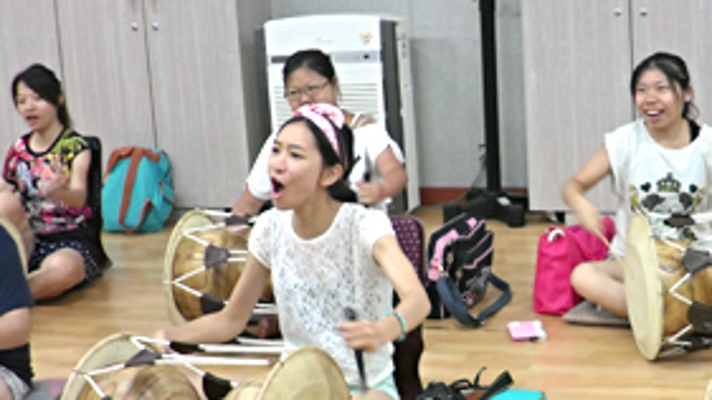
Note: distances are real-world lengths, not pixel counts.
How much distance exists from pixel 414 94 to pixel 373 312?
4.48 m

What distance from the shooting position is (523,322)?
4.98m

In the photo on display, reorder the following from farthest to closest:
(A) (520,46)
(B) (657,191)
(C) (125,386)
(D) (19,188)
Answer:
(A) (520,46) > (D) (19,188) > (B) (657,191) > (C) (125,386)

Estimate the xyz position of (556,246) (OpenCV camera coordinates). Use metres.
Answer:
(0.81, 0.19, 5.13)

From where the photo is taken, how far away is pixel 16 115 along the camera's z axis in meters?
8.21

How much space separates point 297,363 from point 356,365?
51cm

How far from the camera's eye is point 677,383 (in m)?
4.15

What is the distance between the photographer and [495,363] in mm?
4556

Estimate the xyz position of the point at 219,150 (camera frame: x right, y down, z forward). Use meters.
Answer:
(-0.79, -0.29, 7.72)

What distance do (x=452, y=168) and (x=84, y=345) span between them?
3.23 metres

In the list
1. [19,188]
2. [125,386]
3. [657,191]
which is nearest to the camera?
[125,386]

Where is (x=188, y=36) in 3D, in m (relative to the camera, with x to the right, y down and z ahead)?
(-0.95, -0.95, 7.69)

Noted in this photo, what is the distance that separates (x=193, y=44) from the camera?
769cm

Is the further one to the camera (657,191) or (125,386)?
(657,191)

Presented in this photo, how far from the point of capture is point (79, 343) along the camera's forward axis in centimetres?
518

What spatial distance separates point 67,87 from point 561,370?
459 cm

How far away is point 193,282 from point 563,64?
109 inches

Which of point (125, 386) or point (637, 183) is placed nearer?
point (125, 386)

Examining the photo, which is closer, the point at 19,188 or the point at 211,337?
the point at 211,337

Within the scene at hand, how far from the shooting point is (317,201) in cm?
346

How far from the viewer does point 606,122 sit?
6.80 metres

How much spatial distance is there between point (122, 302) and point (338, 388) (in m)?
2.87

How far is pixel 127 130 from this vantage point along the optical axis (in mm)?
7938
